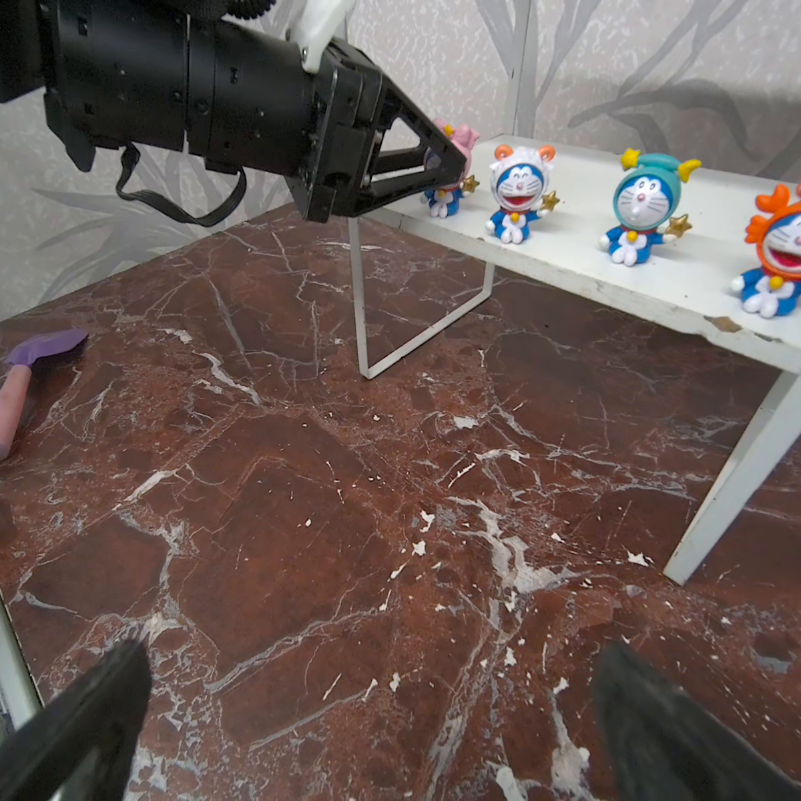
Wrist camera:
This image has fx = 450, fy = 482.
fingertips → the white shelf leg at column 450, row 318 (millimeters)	448
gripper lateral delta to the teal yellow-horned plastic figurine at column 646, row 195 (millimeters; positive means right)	139
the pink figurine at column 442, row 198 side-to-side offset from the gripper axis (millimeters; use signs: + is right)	54
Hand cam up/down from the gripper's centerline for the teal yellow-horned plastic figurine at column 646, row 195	up
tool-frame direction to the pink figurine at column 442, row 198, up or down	up
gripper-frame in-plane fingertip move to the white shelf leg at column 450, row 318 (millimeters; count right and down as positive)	[102, 62]
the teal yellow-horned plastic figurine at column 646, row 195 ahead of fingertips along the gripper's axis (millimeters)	174
